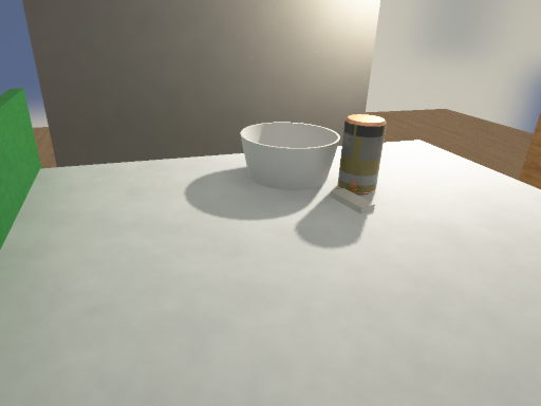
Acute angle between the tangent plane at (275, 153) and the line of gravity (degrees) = 10
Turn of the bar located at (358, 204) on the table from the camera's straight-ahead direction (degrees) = 33
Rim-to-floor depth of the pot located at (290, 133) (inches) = 3.0
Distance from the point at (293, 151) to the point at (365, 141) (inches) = 4.5
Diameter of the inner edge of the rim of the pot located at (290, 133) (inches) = 6.7
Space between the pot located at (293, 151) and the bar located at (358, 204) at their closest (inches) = 1.6
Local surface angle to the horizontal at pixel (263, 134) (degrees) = 79
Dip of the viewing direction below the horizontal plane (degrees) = 25
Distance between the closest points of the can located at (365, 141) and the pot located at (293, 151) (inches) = 0.3
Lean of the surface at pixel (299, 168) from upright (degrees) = 12
